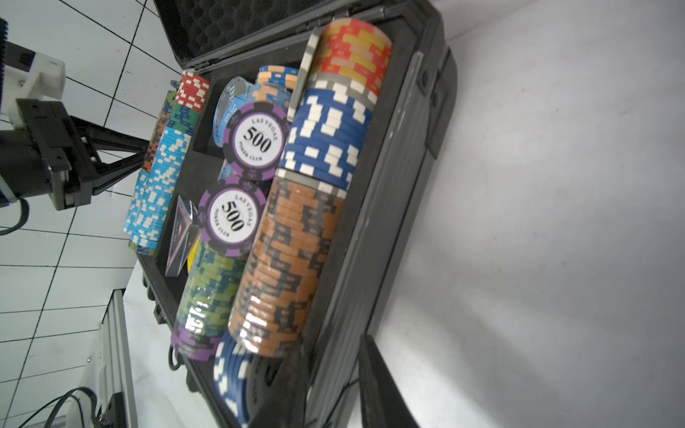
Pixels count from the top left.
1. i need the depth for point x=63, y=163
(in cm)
21.0 cm from the camera.
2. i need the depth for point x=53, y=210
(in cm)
38.2 cm from the camera.
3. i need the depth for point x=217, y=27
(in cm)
22.9 cm from the camera.
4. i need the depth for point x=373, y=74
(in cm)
10.0 cm from the camera.
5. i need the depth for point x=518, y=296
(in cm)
10.0 cm from the camera.
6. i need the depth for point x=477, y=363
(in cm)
10.3 cm from the camera.
